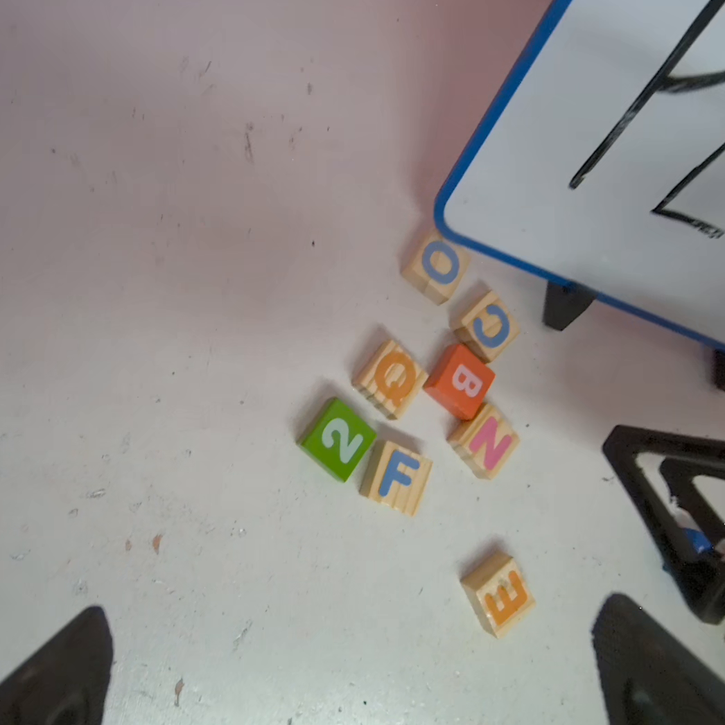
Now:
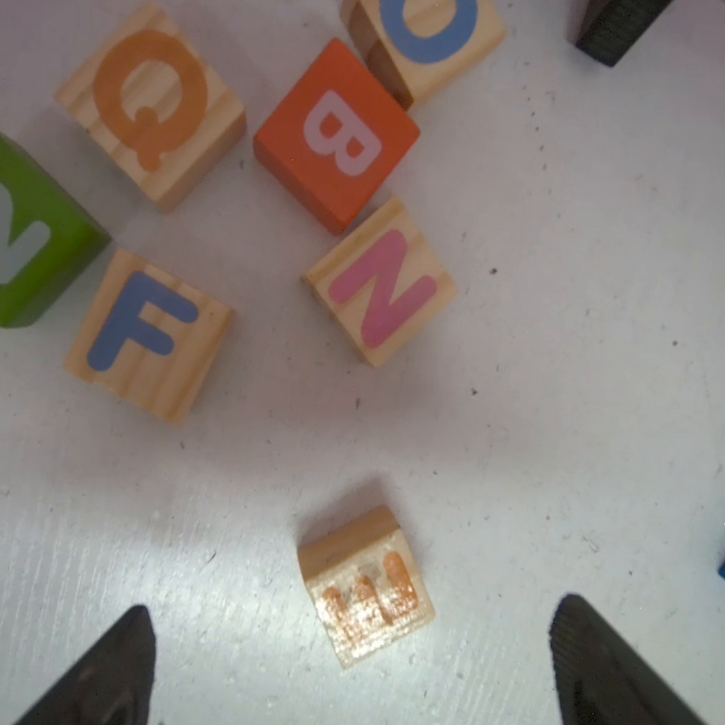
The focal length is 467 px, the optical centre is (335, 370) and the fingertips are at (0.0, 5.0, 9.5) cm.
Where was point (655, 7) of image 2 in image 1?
[579, 311]
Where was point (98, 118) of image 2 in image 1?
[377, 388]
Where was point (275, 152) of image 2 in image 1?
[439, 392]
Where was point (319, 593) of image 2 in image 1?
[482, 596]
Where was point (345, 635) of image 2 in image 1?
[495, 618]
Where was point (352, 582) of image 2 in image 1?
[496, 589]
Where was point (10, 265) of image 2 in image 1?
[348, 454]
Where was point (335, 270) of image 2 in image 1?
[470, 437]
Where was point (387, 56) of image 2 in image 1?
[477, 345]
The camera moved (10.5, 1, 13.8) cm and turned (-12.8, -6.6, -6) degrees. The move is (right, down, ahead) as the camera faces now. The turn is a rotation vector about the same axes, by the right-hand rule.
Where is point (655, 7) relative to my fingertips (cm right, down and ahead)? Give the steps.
In image 1: (579, 311)
Lens distortion: small
With the camera's turn undone = (579, 311) rotated by (12.8, 6.6, 6) degrees = (679, 224)
Disparity in y = 224 − 7 = 217 px
Pixels from centre = 224 − 370 = -146 px
Depth = (focal length × move down − pixels from centre × move ahead) / disparity = (467 × 1 − (-146) × 13.8) / 217 = (467 − (-2014.8)) / 217 = 2481.8 / 217 = 11.4 cm
Right of the camera ≈ 7.8 cm
Down from the camera ≈ -8.3 cm
Offset = (right, down, depth) − fingertips = (7.8, -8.3, 11.4) − (0.0, 5.0, 9.5) = (7.8, -13.3, 1.9) cm
Between the fingers? no
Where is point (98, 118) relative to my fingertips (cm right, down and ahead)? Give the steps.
In image 1: (377, 388)
Lens distortion: small
With the camera's turn undone = (377, 388) rotated by (12.8, 6.6, 6) degrees = (437, 290)
Disparity in x = 437 − 98 = 339 px
Pixels from centre = 437 − 335 = 102 px
Depth = (focal length × move right − pixels from centre × move ahead) / disparity = (467 × 10.5 − 102 × 13.8) / 339 = (4903.5 − 1407.6) / 339 = 3495.9 / 339 = 10.3 cm
Right of the camera ≈ -5.2 cm
Down from the camera ≈ -5.2 cm
Offset = (right, down, depth) − fingertips = (-5.2, -5.2, 10.3) − (0.0, 5.0, 9.5) = (-5.2, -10.2, 0.8) cm
Between the fingers? no
